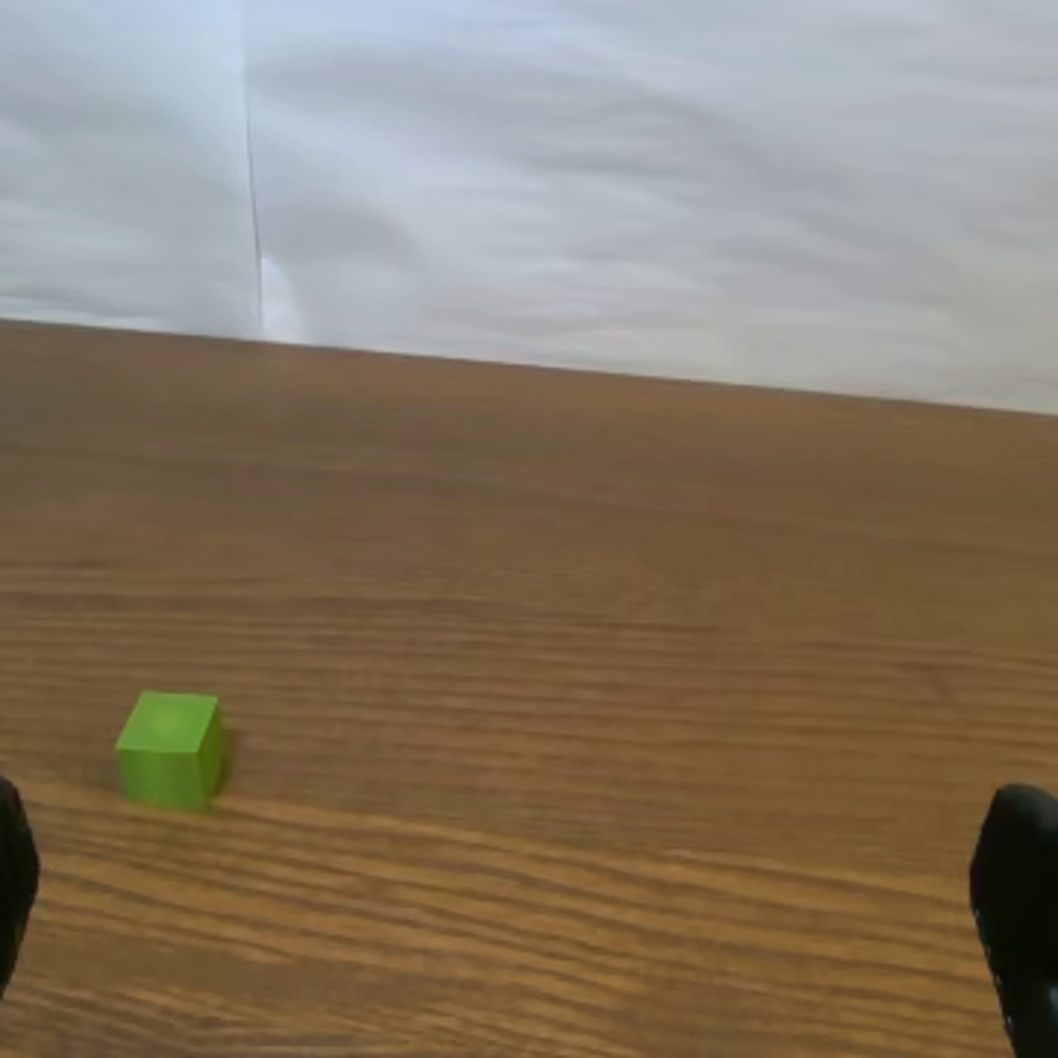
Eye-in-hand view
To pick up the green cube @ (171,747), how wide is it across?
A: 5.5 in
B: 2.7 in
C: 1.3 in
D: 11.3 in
C
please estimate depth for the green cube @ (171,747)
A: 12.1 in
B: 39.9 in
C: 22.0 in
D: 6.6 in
A
